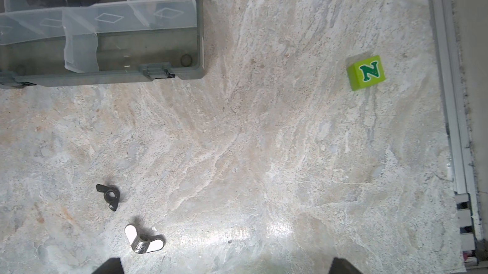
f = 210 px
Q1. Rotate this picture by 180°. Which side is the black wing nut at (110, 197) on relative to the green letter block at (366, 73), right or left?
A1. right

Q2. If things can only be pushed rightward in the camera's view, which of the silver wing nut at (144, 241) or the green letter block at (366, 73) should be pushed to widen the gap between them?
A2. the green letter block

